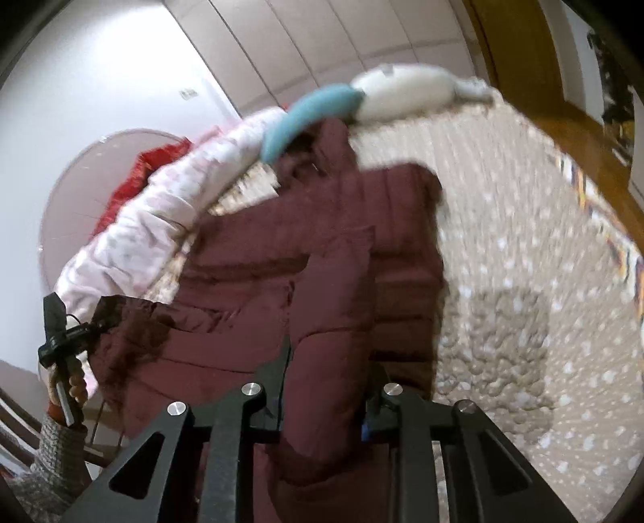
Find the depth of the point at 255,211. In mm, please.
Approx. 459mm
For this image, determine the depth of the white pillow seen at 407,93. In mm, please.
Approx. 586mm
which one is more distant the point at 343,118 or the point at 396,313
The point at 343,118
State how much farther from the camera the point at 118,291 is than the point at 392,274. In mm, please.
Approx. 330mm
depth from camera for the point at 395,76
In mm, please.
Approx. 580mm
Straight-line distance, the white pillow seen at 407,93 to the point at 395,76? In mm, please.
Approx. 79mm
